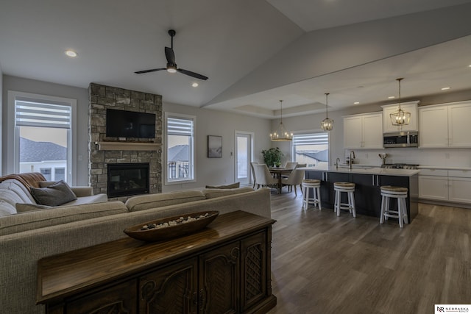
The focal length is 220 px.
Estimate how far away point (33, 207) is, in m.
1.686
